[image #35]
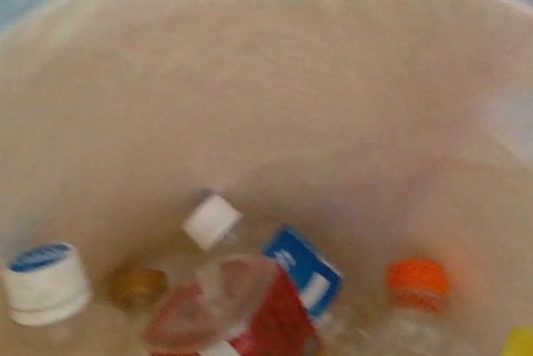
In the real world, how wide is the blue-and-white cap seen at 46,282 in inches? 1.2
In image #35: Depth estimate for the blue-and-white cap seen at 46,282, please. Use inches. 8.1
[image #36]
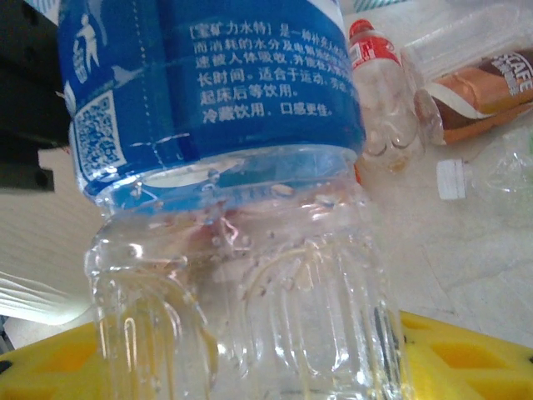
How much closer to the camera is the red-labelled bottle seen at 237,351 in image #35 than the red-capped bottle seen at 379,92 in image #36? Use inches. 4.4
